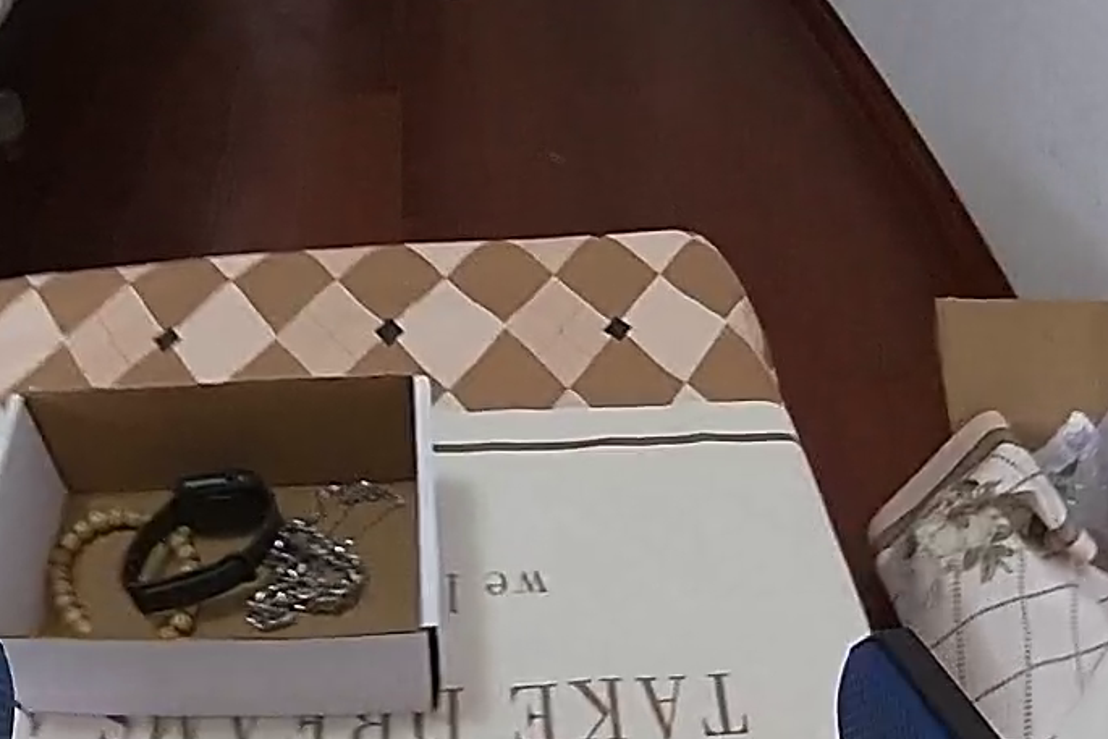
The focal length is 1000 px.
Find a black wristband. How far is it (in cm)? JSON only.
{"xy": [228, 503], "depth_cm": 43.4}
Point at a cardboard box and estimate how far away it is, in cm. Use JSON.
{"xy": [75, 451], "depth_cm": 44.2}
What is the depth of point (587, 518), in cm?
44.8
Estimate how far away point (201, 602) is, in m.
0.411
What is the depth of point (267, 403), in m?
0.427
